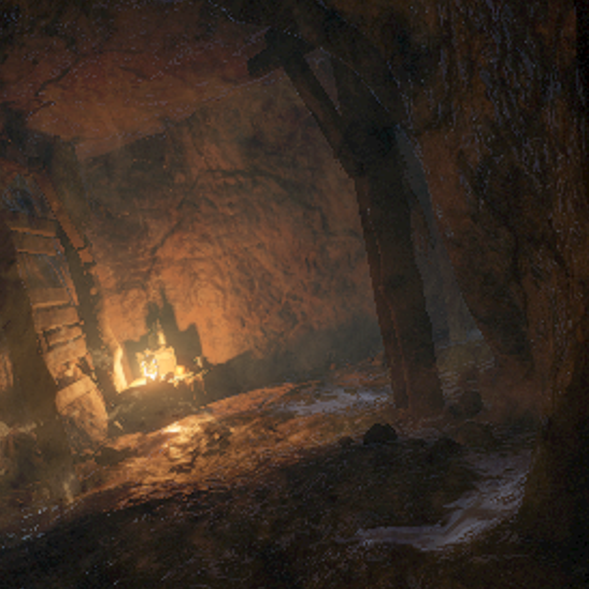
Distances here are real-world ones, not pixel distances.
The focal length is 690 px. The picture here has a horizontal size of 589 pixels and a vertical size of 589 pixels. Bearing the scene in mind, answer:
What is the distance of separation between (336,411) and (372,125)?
3.40 metres

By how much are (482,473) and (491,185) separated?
2117 mm

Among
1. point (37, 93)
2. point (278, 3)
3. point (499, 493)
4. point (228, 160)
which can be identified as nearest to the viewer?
point (499, 493)

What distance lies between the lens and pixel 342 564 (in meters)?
4.07

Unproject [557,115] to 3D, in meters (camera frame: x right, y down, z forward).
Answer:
(1.29, -0.85, 3.83)

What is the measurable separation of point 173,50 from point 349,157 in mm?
2465

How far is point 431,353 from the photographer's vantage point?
7465 millimetres

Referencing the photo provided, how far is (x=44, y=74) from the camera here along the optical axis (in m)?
7.88

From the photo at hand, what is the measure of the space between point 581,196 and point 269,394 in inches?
281

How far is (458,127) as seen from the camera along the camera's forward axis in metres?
5.46

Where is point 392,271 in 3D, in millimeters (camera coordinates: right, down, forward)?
(979, -175, 7409)

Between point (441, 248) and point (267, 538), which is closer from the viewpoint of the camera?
point (267, 538)

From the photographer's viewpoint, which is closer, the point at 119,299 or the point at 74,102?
the point at 74,102

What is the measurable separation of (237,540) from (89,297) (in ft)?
21.0

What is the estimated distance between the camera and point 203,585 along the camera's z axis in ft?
13.8

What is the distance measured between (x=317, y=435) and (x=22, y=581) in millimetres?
3810

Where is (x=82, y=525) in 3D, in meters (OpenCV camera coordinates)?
(-1.89, 2.06, 5.73)

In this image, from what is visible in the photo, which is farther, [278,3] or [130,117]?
[130,117]

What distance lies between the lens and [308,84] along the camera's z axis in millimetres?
7759

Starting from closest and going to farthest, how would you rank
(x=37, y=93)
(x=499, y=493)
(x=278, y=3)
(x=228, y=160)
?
(x=499, y=493) → (x=278, y=3) → (x=37, y=93) → (x=228, y=160)

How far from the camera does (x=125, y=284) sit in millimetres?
12444

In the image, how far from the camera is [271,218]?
1231cm

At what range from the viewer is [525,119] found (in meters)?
4.41
